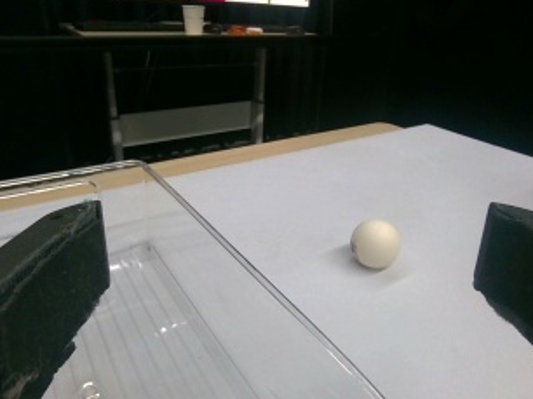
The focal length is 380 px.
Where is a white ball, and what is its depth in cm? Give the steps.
Position in the image: (377, 237)
Edge pixels: (350, 243), (399, 243)
Span in pixels = 399 - 350 = 49 px
True span ≈ 3.8 cm
Depth = focal length * true span / span in pixels = 380 * 3.8 / 49 = 29.5 cm
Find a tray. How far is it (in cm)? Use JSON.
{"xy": [194, 333], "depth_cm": 24.9}
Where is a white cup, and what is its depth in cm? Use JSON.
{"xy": [192, 11], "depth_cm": 128.2}
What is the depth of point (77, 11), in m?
1.454
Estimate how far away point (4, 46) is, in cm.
91.1
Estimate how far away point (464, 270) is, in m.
0.324
